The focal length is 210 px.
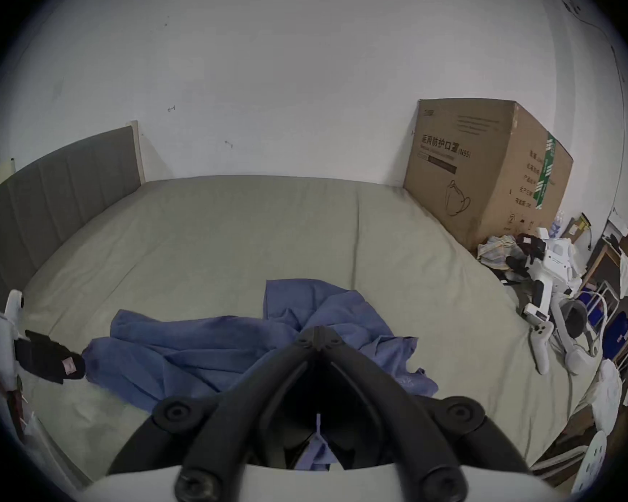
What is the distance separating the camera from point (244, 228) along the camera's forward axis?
51.5 cm

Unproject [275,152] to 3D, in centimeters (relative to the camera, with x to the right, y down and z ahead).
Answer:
(-18.5, -47.4, 90.0)

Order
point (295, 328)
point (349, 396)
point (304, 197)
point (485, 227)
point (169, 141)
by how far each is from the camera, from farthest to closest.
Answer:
point (169, 141), point (304, 197), point (485, 227), point (295, 328), point (349, 396)

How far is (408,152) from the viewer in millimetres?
914

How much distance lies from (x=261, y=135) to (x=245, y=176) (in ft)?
0.711

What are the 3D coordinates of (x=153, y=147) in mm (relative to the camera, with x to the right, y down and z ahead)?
(-892, -562, 806)

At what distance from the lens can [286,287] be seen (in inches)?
14.23

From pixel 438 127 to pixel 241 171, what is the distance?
94.4cm

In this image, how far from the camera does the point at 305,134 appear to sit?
86.0cm

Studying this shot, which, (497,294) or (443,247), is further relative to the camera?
(443,247)

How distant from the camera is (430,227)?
0.624 metres

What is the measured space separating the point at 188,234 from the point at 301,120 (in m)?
0.711

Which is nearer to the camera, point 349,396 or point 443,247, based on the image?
point 349,396

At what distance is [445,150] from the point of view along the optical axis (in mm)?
631

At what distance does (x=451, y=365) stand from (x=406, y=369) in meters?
0.088

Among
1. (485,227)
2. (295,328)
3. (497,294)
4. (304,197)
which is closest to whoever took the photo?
(295,328)

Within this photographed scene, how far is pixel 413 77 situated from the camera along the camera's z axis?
674 millimetres

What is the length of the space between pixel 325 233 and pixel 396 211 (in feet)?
1.102

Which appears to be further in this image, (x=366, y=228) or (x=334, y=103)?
(x=334, y=103)

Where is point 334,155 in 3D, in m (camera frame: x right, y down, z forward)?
(0.096, -0.462, 0.923)

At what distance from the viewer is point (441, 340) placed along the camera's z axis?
0.933 ft

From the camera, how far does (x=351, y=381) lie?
0.217 ft

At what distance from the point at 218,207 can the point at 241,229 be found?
0.609ft
